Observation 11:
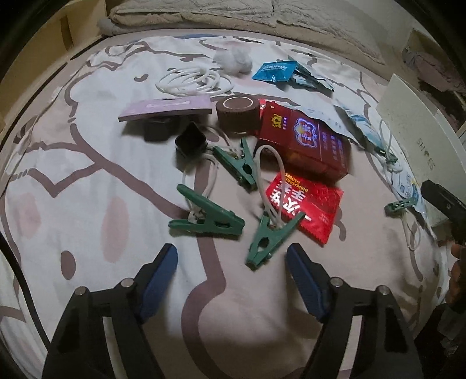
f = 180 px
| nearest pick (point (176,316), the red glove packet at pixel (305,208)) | Point (176,316). |
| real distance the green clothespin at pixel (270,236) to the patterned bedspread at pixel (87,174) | 6.8 inches. |
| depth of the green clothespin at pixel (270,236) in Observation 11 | 4.7 inches. |
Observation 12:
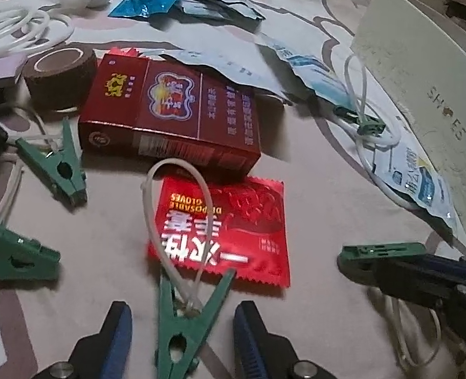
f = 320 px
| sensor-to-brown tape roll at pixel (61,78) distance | 5.5 inches. |
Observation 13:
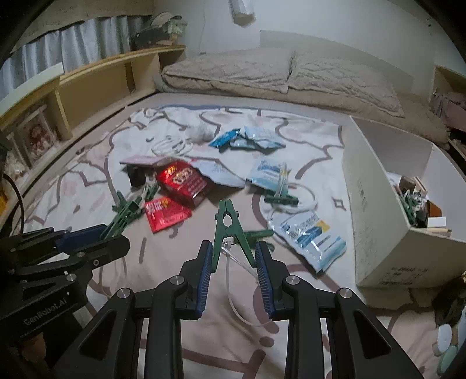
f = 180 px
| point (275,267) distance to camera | 3.6 inches. |
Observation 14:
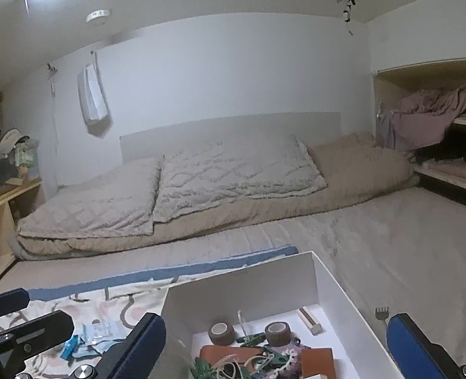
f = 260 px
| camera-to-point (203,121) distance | 49.9 inches. |
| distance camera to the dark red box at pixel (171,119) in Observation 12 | 5.7 inches. |
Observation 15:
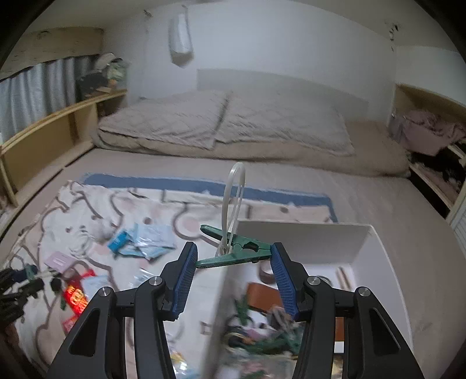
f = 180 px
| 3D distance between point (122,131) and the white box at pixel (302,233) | 37.2 inches. |
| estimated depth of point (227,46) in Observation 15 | 30.7 inches. |
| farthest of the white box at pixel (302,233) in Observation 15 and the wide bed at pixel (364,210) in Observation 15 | The wide bed. |
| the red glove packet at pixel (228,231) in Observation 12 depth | 5.6 inches. |
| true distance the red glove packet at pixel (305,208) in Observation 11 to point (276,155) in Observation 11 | 1.9 inches. |
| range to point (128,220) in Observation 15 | 16.6 inches. |
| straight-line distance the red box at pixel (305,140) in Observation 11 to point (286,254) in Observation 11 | 3.8 inches. |
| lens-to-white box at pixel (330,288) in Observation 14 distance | 13.6 inches. |
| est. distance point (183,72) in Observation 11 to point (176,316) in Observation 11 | 12.5 inches. |
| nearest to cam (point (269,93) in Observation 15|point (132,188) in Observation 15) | Point (132,188) in Observation 15. |
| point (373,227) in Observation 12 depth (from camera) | 7.4 inches. |
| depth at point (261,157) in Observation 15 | 30.0 inches. |
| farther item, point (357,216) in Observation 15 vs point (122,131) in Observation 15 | Point (122,131) in Observation 15. |
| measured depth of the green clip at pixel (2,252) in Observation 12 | 3.7 inches. |
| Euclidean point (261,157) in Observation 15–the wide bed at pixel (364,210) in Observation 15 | 18.7 inches. |
